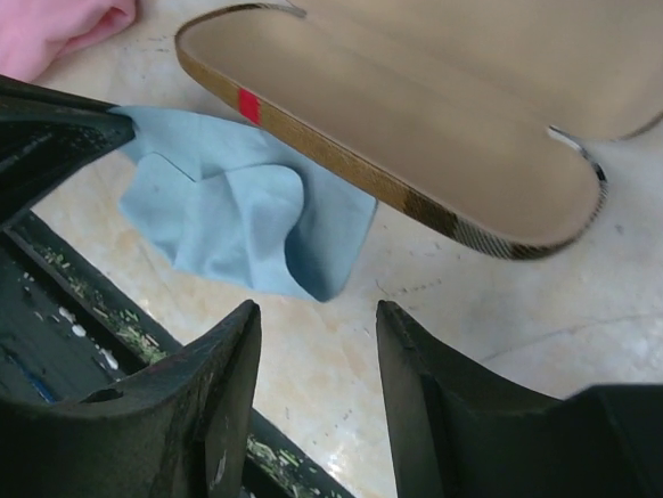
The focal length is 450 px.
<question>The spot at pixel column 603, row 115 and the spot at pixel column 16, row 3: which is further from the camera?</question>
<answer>The spot at pixel column 16, row 3.</answer>
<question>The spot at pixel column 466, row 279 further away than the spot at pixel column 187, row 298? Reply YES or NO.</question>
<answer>NO.</answer>
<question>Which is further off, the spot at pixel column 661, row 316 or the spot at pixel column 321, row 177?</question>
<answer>The spot at pixel column 321, row 177.</answer>
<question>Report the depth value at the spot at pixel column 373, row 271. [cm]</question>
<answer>Roughly 19 centimetres.</answer>
